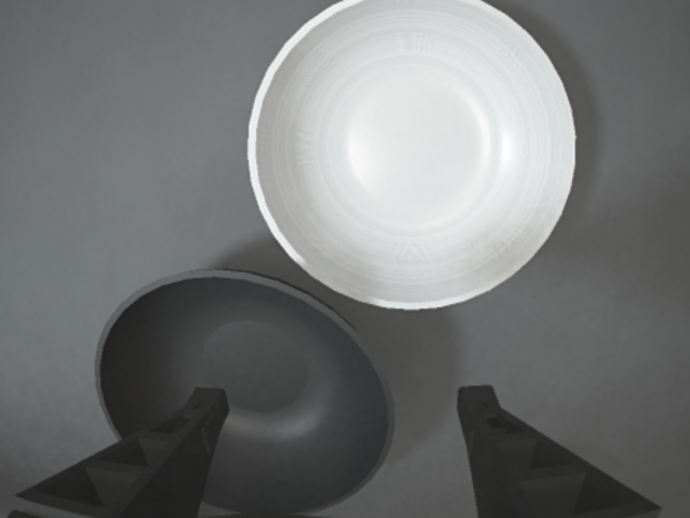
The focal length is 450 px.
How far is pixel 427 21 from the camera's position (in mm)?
164

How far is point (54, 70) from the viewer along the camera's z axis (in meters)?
0.189

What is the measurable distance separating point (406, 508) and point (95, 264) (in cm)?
25.1

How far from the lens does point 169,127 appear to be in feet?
0.653

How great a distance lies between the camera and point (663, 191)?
7.77 inches

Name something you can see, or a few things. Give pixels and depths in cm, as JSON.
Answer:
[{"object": "bowl", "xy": [272, 381], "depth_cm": 23.8}]

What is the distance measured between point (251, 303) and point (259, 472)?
101 millimetres

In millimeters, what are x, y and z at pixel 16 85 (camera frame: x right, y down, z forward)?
(-180, -97, 191)

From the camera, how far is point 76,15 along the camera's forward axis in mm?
180

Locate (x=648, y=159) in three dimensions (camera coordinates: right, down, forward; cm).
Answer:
(15.4, -5.3, 19.3)

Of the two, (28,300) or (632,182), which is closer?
(632,182)

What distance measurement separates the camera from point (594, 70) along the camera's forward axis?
181 mm

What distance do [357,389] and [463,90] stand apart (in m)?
0.150

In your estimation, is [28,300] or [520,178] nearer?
[520,178]

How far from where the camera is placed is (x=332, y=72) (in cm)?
17.9

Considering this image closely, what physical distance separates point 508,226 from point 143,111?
0.587 ft

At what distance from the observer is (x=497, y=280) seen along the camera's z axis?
0.608 feet
